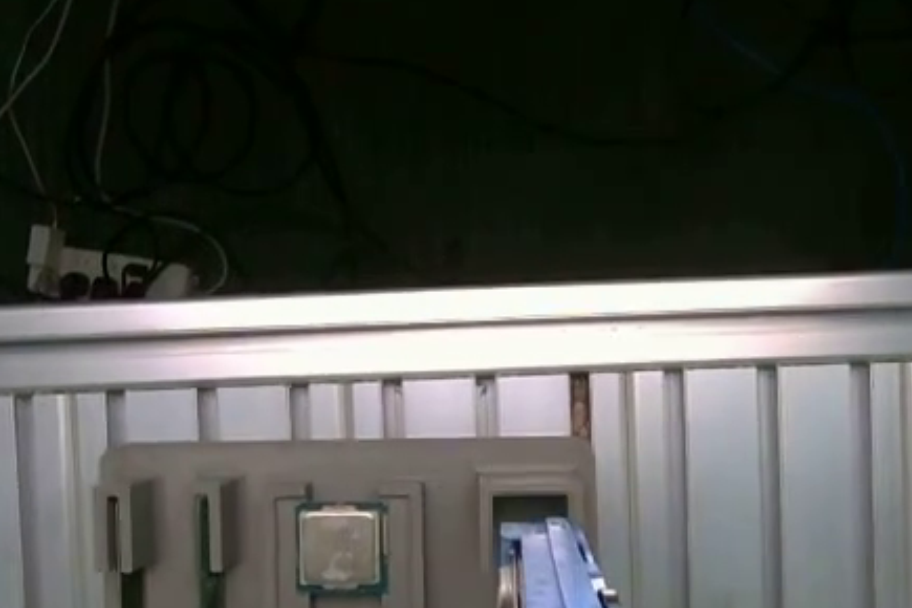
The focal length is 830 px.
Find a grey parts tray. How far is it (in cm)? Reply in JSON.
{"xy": [298, 585], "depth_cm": 33.5}
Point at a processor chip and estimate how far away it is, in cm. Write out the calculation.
Location: (340, 554)
Edges: (340, 504), (340, 590)
Span in pixels = 590 - 504 = 86 px
Real span ~ 3.5 cm
Depth = focal length * real span / span in pixels = 830 * 3.5 / 86 = 33.8 cm
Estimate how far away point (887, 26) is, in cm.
114.7
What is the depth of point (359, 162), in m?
1.17
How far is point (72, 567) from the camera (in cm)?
35.3
